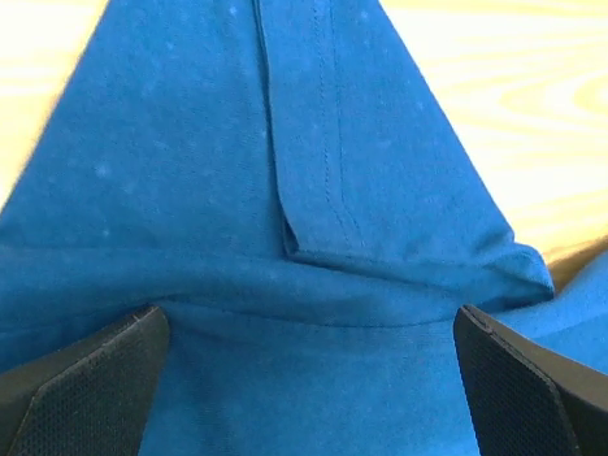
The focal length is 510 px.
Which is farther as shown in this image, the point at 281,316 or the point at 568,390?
the point at 281,316

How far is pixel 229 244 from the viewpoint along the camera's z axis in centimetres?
15.9

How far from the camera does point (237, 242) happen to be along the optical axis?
160 millimetres

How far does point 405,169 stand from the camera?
0.183m

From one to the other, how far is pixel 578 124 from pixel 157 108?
181 millimetres

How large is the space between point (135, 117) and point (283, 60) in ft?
0.162

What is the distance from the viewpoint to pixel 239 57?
16.0cm

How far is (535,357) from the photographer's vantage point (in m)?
0.096

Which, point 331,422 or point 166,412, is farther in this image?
point 331,422

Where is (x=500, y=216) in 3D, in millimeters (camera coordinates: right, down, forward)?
(79, -5, 202)

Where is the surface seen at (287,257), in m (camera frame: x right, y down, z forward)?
(-0.005, 0.010, 0.166)

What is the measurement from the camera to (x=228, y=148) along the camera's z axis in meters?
0.158

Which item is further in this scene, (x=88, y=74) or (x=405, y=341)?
(x=405, y=341)

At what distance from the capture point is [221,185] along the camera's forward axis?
0.157 m

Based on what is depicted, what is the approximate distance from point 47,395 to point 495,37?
0.196 meters

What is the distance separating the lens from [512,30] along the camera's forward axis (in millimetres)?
205

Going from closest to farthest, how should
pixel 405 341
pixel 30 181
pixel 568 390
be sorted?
pixel 568 390 → pixel 30 181 → pixel 405 341

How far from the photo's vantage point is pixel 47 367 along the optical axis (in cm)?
9.8

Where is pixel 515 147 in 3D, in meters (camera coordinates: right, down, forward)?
(0.088, -0.033, 0.208)

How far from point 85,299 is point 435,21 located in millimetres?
153

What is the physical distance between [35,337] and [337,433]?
102 mm

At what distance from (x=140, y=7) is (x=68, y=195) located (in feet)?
0.186

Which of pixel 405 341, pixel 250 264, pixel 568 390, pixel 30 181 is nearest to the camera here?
pixel 568 390
